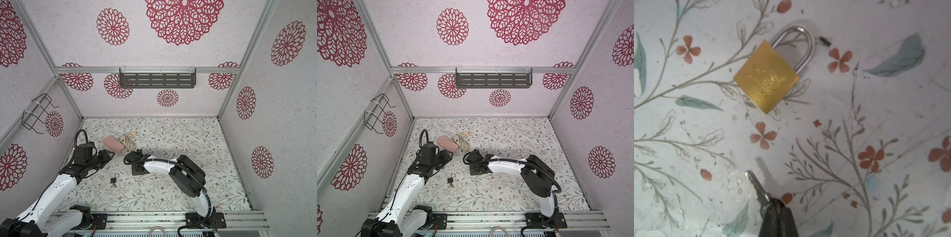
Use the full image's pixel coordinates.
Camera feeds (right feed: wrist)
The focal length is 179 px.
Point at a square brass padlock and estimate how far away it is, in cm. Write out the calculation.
Location: (766, 76)
Edges: (749, 98), (806, 30)
Apparent span = √((806 − 749)² + (98 − 30)²) = 89 px
Real span ≈ 4.4 cm
Depth = focal length × real span / apparent span = 179 × 4.4 / 89 = 8.8 cm
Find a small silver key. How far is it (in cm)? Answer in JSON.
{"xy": [758, 189], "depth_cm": 10.4}
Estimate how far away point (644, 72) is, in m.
0.108
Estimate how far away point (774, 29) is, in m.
0.094
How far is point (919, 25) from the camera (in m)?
0.084
